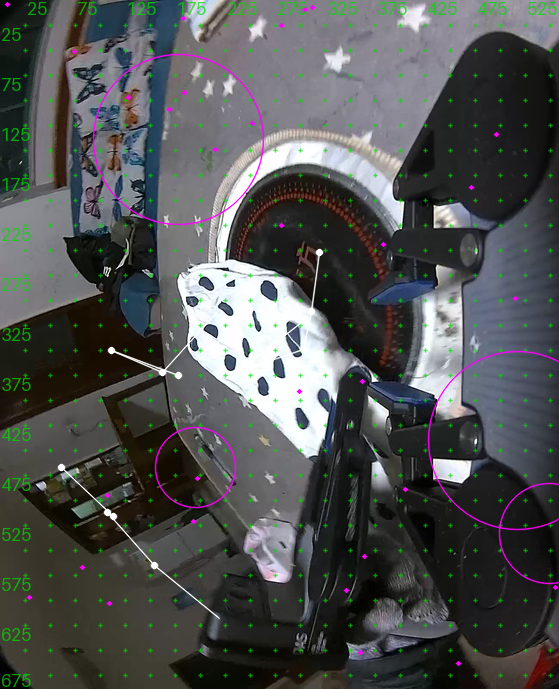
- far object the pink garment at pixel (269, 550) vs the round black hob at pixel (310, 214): pink garment
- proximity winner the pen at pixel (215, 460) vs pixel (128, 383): pen at pixel (215, 460)
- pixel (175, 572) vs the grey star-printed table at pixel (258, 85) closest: grey star-printed table at pixel (258, 85)
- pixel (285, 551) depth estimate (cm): 42
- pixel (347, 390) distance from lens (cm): 21
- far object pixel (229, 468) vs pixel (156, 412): pixel (156, 412)
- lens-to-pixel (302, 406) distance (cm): 29
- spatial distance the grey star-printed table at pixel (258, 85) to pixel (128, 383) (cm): 262
